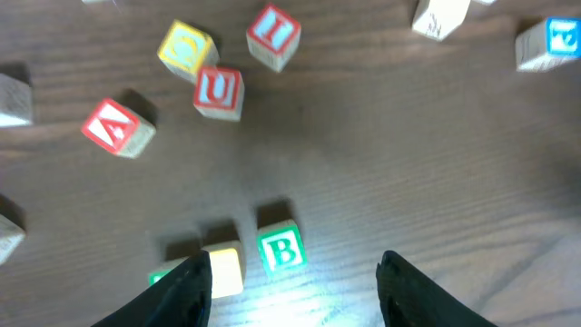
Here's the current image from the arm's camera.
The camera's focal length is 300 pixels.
Input: Moving sideways at a steady speed, the yellow cube at (188, 51) would exit the picture quickest by heading which way, right or left?
Output: left
Input: Once the picture is given a quarter turn to the right, is the yellow cube at (188, 51) positioned lower or higher than the green-edged block at (281, 249)?
Output: higher
Input: If a horizontal line sweeps up the photo from its bottom edge, which would it touch first, the green-edged block at (281, 249) or the yellow cube at (188, 51)?
Output: the green-edged block
